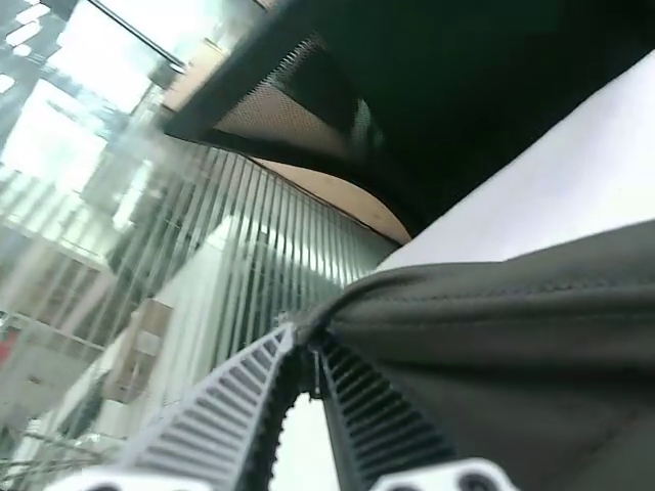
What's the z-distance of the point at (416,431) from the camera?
About 0.090 m.
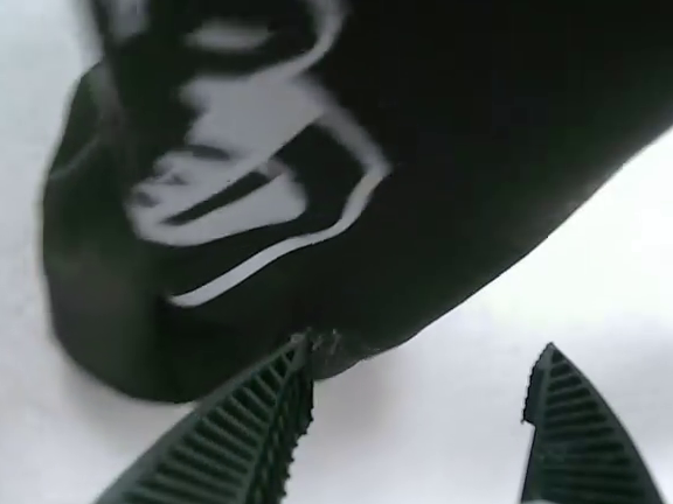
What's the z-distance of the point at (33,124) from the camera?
About 0.240 m.
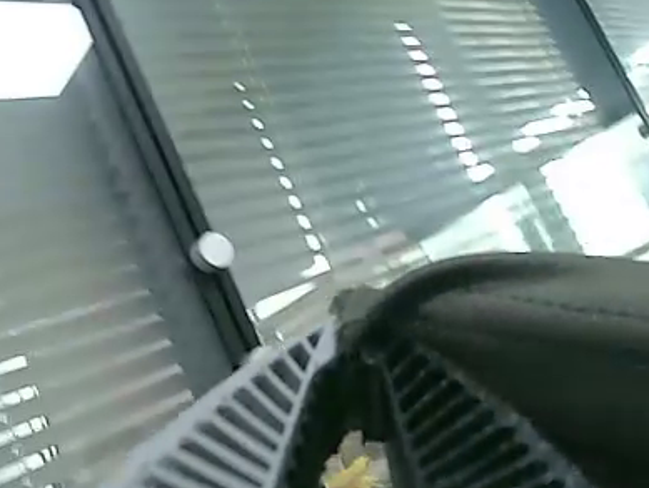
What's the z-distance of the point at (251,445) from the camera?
About 0.100 m.
